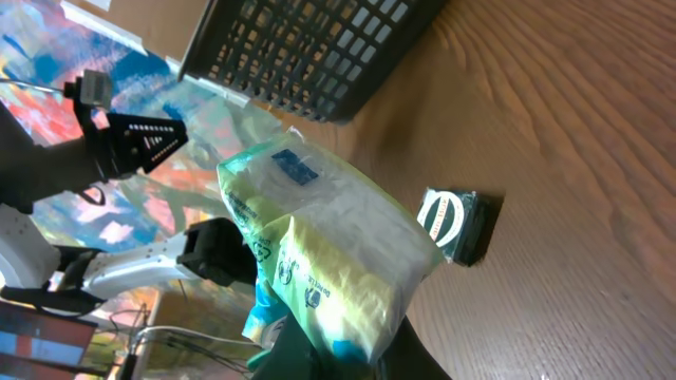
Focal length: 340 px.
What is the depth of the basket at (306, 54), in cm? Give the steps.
Actual size ~ 31.5 cm
Opposite edges: (183, 61), (397, 61)
Apparent size = 397 - 183 = 214 px
Distance from the camera = focal length * actual size / apparent size = 340 * 31.5 / 214 = 50.0 cm
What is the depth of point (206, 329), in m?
1.54
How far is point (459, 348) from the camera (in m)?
0.28
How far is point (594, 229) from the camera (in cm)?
23.0
